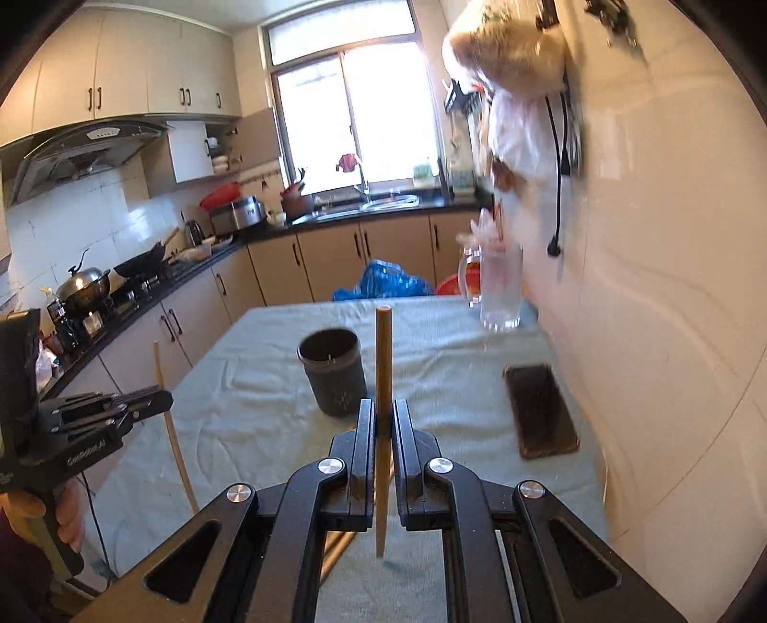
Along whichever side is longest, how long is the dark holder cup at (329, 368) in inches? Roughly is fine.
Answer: 5 inches
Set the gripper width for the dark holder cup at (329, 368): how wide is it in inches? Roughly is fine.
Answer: 3 inches
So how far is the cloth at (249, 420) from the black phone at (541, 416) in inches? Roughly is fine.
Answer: 16 inches
